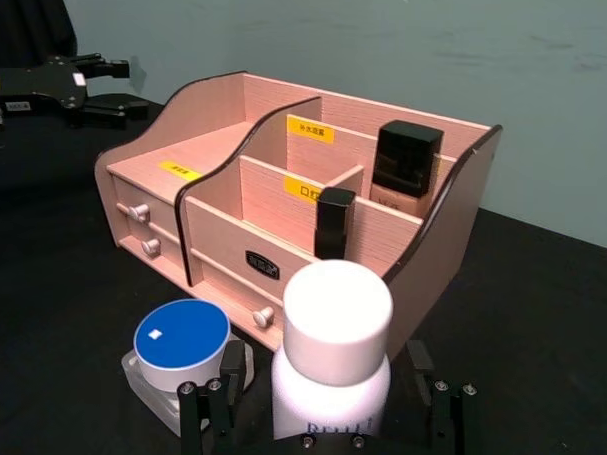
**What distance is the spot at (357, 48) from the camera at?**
Roughly 19.5 inches

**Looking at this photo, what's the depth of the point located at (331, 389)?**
Roughly 4.9 inches

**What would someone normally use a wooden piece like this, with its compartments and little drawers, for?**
It is normally used to store and organize small items such as cosmetics.

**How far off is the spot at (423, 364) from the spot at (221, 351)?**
Roughly 4.5 inches

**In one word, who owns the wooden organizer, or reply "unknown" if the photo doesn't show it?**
Unknown

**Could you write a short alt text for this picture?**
A light wooden desktop organizer with cosmetic containers in and around it on a black surface.

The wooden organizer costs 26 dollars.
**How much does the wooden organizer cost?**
26 dollars

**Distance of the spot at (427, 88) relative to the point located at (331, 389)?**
Roughly 16.7 inches

